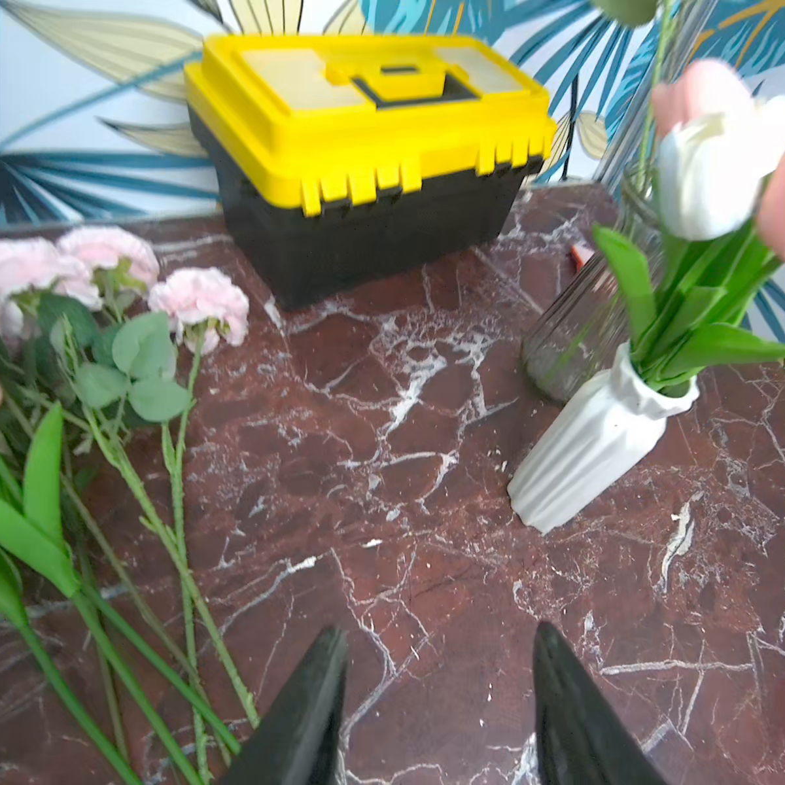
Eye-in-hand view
in-plane offset from the gripper axis to the white tulip seen at (719, 154): 9.7cm right and 8.8cm up
in-plane offset from the gripper axis to the stem seen at (55, 680): 21.7cm left and 16.2cm down
fingertip plane to the white tulip seen at (719, 154): 10.7cm
lateral correction for the white vase: Right
remaining stroke from the jaw tips to the white vase: 17.8cm
